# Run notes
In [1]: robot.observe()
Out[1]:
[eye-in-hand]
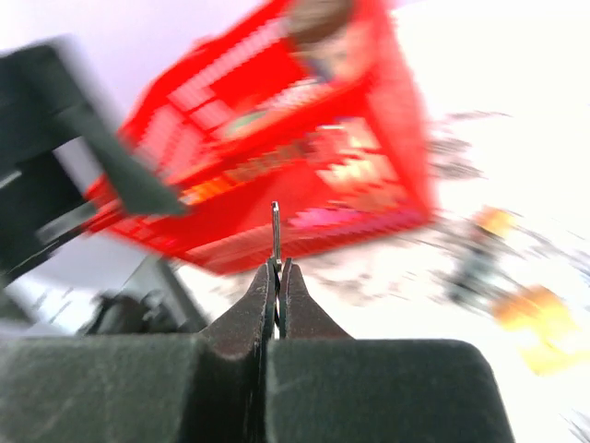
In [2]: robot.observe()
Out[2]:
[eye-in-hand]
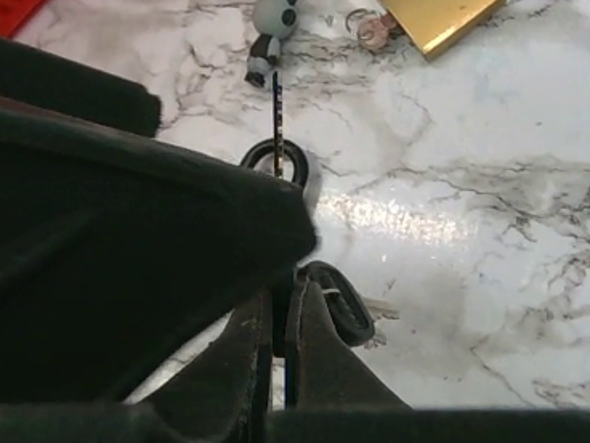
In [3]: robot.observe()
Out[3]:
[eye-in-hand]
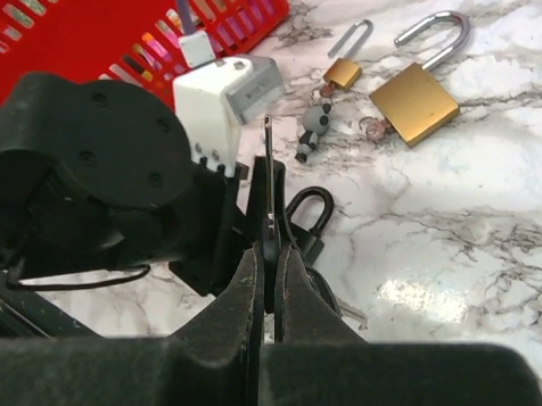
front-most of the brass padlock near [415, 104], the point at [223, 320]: The point at [223, 320].
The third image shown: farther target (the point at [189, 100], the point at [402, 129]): The point at [402, 129].
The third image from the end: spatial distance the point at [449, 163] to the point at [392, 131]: 18 cm.
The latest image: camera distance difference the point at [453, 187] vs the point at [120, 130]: 16 cm.
